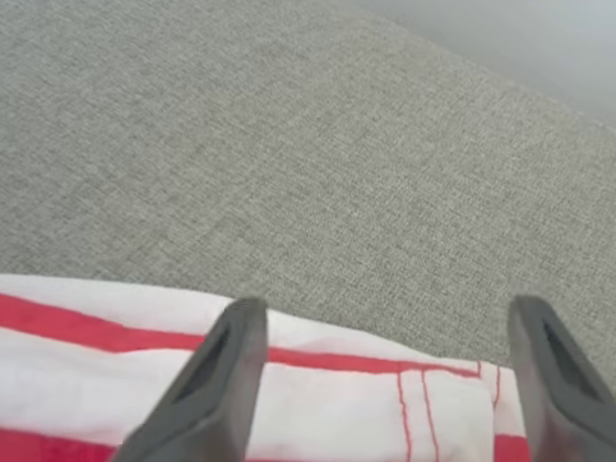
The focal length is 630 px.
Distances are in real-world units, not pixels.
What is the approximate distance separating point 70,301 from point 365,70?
122 millimetres

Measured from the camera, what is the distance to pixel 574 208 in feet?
0.620

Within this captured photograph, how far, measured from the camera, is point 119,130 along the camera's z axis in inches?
7.86

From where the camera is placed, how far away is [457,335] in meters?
0.163

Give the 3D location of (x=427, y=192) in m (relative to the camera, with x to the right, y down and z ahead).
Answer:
(0.037, -0.012, 0.190)

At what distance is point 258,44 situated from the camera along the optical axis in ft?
0.740

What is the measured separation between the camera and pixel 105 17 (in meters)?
0.229

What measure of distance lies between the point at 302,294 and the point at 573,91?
277mm

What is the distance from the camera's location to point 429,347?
161 mm

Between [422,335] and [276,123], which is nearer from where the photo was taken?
[422,335]

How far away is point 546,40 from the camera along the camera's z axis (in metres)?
0.355

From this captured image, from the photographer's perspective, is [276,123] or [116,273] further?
[276,123]

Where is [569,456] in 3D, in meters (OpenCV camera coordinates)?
(0.036, 0.031, 0.081)

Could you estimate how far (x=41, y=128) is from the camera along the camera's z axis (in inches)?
7.86

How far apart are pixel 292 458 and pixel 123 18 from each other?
166 mm

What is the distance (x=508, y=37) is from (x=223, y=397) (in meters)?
0.347

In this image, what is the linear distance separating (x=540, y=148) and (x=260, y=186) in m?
0.094

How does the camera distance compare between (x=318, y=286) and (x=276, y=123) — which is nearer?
(x=318, y=286)

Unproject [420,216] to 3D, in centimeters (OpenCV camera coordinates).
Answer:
(3.3, -0.4, 18.5)

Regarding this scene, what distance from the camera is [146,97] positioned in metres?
0.207

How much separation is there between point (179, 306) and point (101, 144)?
6.4 cm
